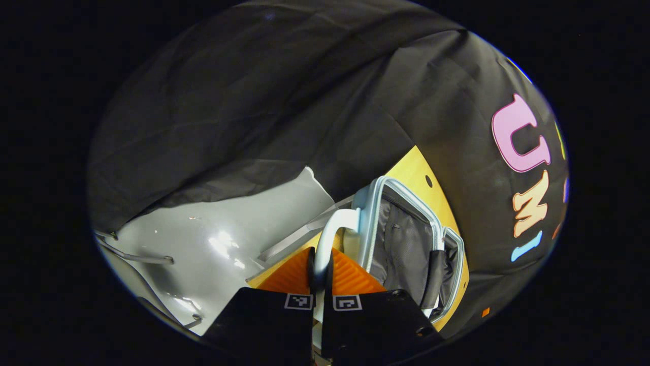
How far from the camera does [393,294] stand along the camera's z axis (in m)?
0.060

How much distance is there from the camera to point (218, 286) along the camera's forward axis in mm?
537

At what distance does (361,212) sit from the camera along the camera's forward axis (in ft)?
0.580

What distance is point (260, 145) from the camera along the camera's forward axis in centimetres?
56.5

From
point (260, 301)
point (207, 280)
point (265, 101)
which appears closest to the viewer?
point (260, 301)

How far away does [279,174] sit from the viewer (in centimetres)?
83.5

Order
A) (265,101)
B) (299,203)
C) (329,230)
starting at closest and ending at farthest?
1. (329,230)
2. (265,101)
3. (299,203)

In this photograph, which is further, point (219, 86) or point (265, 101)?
point (265, 101)

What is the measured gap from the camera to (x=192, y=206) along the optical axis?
2.099 ft

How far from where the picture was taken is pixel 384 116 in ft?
2.013

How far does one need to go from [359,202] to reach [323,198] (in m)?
0.924

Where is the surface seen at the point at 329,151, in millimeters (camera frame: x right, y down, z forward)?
(27, -217, 882)

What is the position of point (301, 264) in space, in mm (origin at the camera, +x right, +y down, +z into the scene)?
(-17, 64, 104)

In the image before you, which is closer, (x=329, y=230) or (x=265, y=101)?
(x=329, y=230)

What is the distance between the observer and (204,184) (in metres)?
0.578

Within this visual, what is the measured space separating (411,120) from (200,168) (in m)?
0.853

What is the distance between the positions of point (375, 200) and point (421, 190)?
0.372 metres

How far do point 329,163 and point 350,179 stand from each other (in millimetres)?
159

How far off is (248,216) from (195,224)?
314mm

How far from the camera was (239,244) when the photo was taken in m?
0.711

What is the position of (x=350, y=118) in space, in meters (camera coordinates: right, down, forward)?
(0.121, -0.361, 0.699)

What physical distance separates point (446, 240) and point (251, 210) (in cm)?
88.4

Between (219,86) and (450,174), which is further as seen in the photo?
(450,174)
